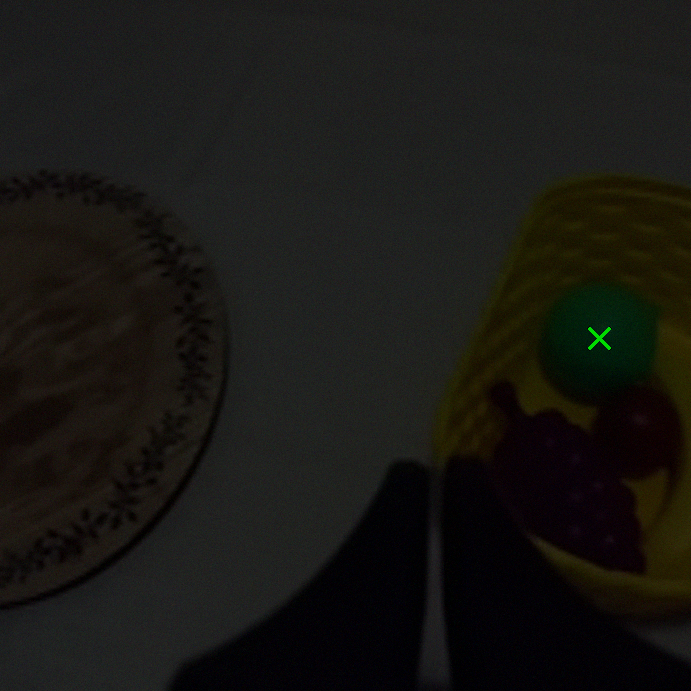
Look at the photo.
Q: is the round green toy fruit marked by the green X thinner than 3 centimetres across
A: no
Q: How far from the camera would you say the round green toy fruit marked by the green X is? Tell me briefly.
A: Approximately 42.5 centimetres.
